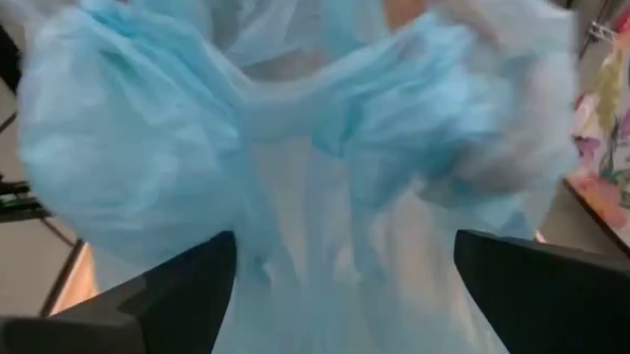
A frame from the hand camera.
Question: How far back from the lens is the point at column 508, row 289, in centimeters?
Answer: 8 cm

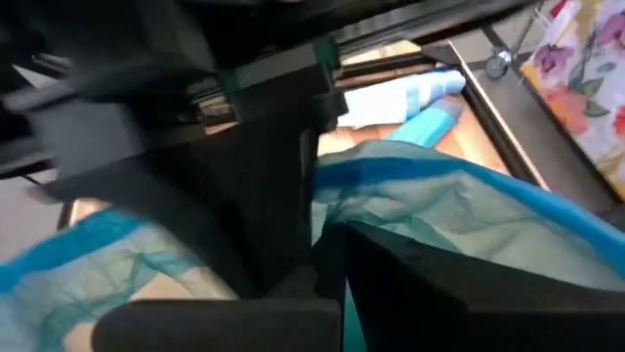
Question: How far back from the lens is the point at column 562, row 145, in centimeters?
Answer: 140 cm

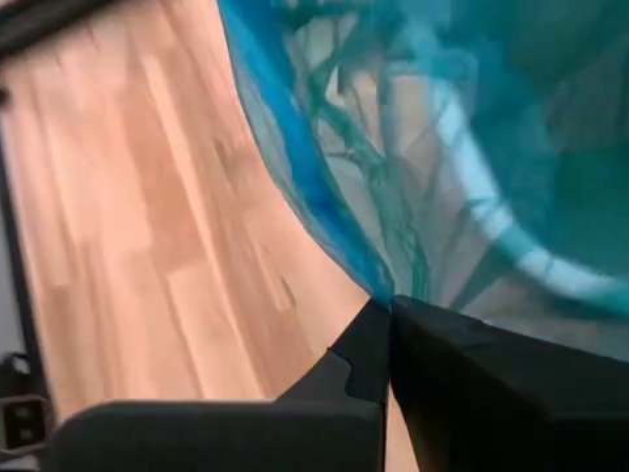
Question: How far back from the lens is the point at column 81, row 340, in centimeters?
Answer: 41 cm

